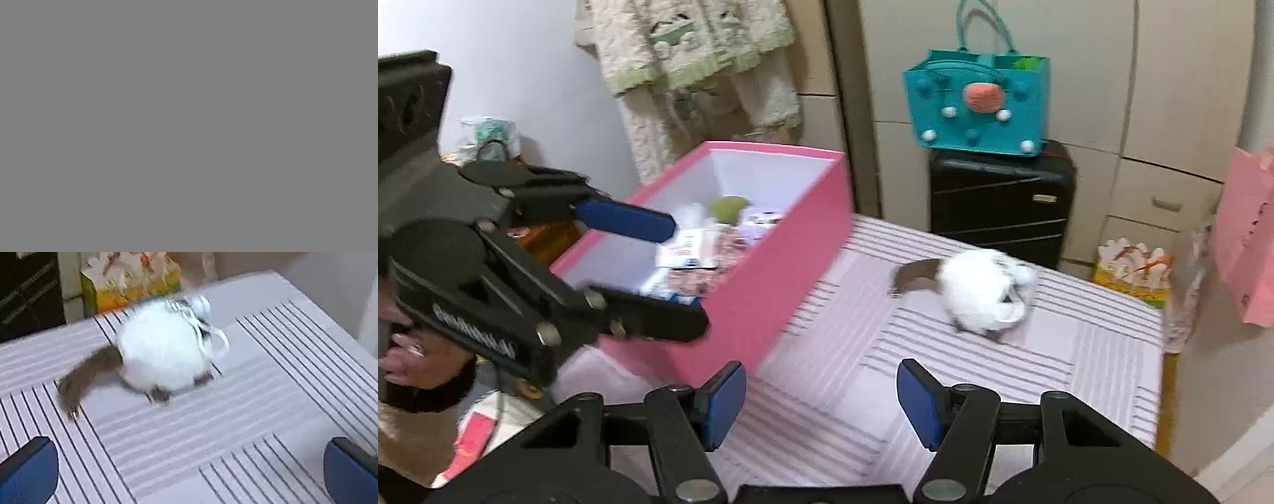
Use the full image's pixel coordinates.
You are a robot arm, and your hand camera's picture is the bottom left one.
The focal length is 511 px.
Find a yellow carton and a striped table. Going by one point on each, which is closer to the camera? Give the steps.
Yellow carton: pixel (130, 278), depth ~ 130.0 cm
Striped table: pixel (249, 486), depth ~ 36.3 cm
Compare the depths: 36.3 < 130.0
Closer to the camera: striped table
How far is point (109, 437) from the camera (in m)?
0.390
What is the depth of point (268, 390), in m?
0.441
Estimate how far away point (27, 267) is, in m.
0.945
